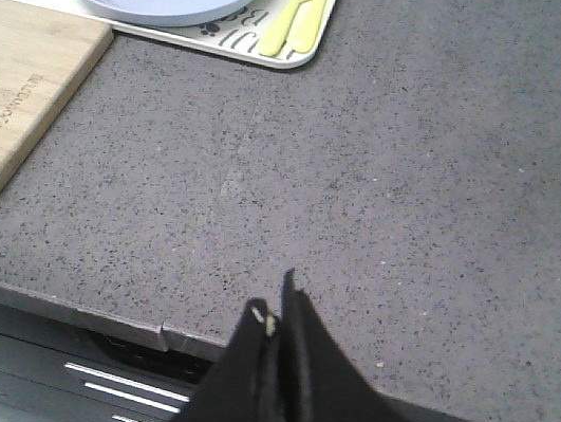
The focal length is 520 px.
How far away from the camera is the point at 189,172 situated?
1.329 feet

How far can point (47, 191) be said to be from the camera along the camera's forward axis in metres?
0.392

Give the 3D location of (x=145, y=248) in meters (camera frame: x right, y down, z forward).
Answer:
(-0.096, 0.026, 0.368)

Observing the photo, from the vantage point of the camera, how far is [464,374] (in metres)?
0.330

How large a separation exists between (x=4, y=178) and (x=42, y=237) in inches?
2.50

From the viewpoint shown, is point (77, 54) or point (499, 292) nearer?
point (499, 292)

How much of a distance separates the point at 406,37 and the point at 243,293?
0.313 m

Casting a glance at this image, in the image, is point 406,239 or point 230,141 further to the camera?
point 230,141

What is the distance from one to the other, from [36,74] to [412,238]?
1.134ft

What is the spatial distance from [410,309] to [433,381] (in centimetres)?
4.7

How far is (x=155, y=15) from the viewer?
18.48 inches

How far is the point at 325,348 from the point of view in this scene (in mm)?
90

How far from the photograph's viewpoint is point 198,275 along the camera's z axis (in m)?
0.357

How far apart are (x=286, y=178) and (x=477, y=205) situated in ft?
0.481

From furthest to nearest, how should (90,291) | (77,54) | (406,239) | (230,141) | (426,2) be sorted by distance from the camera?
1. (426,2)
2. (77,54)
3. (230,141)
4. (406,239)
5. (90,291)

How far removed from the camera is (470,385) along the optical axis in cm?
32.7

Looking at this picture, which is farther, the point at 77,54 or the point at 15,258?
the point at 77,54

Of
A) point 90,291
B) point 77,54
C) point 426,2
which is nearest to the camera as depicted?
point 90,291

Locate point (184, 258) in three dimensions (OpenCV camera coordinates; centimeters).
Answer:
(-6.7, 3.3, 36.4)

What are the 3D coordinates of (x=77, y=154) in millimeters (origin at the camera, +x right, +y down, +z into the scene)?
(-162, -45, 413)

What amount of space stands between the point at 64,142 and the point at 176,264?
15.1 cm

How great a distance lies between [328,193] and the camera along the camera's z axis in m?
0.401

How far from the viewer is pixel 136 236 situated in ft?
1.221
